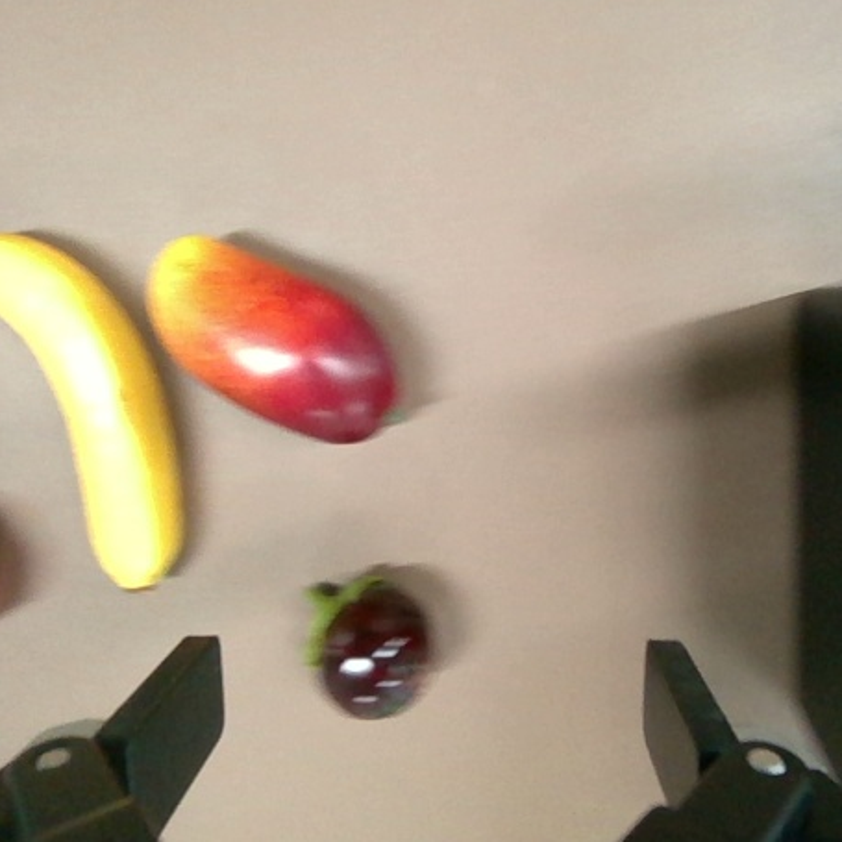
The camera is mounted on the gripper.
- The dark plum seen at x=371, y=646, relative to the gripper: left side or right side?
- Left.
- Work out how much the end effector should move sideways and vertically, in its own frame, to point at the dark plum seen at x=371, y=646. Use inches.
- Left 1.5 in and down 2.4 in.
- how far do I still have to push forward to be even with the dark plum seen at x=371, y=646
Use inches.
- 6.1 in.
